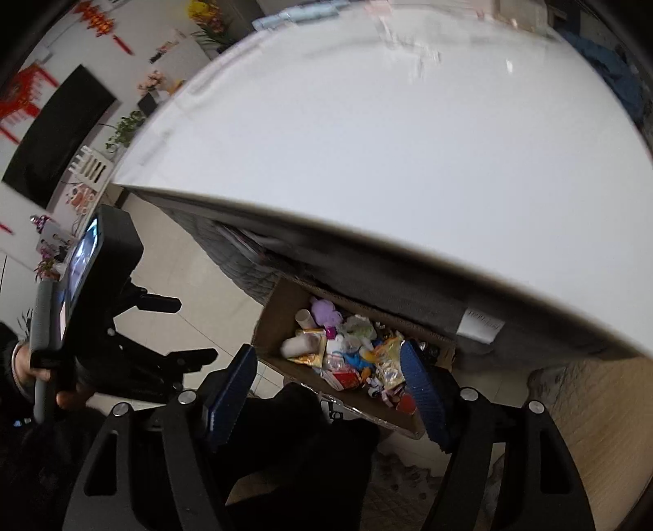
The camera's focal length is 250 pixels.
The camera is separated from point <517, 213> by 0.09 meters.
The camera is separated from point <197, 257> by 1.15 meters.
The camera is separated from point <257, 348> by 0.51 meters.
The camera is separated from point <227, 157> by 0.17 meters.
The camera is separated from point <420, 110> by 0.13 meters.
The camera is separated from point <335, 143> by 0.14 meters.
